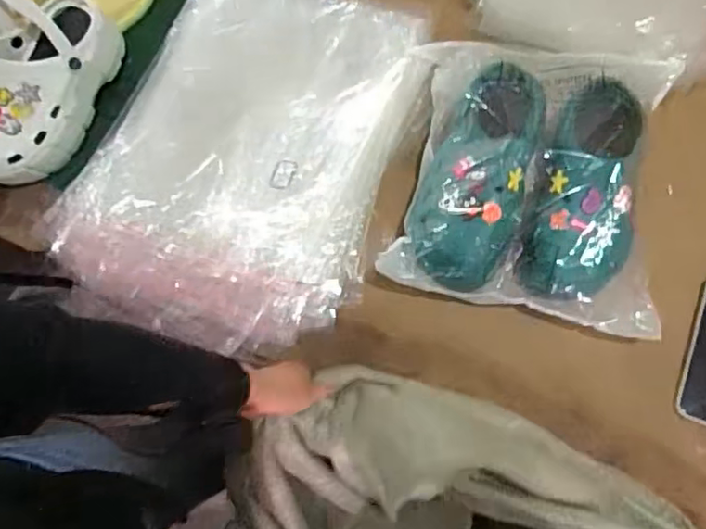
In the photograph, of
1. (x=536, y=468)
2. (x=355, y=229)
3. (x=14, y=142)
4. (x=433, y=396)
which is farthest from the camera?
(x=14, y=142)

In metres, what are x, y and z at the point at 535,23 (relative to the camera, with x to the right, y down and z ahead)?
(0.232, -0.305, 0.737)

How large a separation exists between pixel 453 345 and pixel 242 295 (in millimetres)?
239

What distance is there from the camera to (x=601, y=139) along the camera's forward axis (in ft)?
1.95

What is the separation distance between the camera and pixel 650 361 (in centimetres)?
61.2

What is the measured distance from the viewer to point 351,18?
2.438 feet

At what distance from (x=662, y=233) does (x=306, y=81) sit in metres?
0.46

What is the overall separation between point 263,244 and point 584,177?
0.34 metres

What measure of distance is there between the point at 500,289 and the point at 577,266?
0.280 ft

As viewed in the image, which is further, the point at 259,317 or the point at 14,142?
the point at 14,142

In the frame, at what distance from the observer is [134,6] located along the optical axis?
0.86m

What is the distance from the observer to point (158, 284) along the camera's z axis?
69.9 cm

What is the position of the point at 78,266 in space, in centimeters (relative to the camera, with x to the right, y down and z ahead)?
(-32.0, 0.2, 74.3)

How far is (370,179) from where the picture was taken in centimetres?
67.9

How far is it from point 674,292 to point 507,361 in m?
0.20

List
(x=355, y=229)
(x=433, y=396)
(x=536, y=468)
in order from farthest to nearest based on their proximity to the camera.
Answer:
(x=355, y=229) > (x=433, y=396) > (x=536, y=468)

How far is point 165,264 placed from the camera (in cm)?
69.3

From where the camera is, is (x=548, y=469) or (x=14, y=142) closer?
(x=548, y=469)

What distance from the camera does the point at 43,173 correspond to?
766 millimetres

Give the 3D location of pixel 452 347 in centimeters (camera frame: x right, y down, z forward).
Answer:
(11.3, 9.4, 66.9)

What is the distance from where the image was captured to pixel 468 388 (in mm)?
655

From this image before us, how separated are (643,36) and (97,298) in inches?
27.75

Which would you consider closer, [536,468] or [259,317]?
[536,468]
